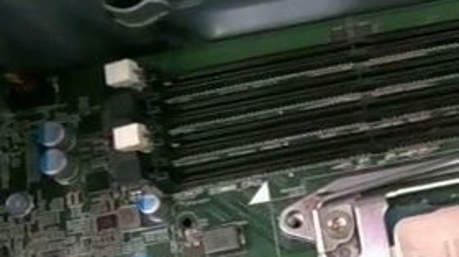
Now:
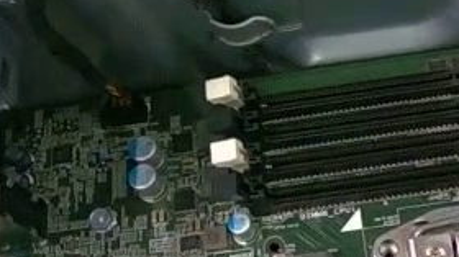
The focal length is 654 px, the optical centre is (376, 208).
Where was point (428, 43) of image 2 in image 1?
[329, 11]
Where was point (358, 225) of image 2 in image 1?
[265, 197]
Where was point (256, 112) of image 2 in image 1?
[158, 93]
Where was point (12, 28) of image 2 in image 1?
out of view
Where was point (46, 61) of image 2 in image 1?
out of view
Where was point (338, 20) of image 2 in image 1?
out of view
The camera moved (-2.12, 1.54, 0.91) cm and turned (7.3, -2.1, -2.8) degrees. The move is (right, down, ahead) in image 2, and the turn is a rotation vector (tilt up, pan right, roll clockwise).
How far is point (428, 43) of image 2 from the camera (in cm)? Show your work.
In image 1: (329, 11)
Lens distortion: small
Corrected for the turn = (329, 11) rotated by (-7.3, 2.1, 2.8) degrees = (361, 98)
Disparity in x = 361 - 428 = -67 px
Pixels from centre = 361 - 376 = -15 px
Depth = (focal length × move right - pixels from centre × move ahead) / disparity = (654 × (-2.12) - (-15) × 0.91) / (-67) = (-1386.48 - (-13.65)) / (-67) = -1372.83 / (-67) = 20.5 cm
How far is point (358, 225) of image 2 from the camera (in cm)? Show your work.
In image 1: (265, 197)
Lens distortion: small
Corrected for the turn = (265, 197) rotated by (-7.3, 2.1, 2.8) degrees = (288, 276)
Disparity in x = 288 - 358 = -70 px
Pixels from centre = 288 - 376 = -88 px
Depth = (focal length × move right - pixels from centre × move ahead) / disparity = (654 × (-2.12) - (-88) × 0.91) / (-70) = (-1386.48 - (-80.08)) / (-70) = -1306.4 / (-70) = 18.7 cm
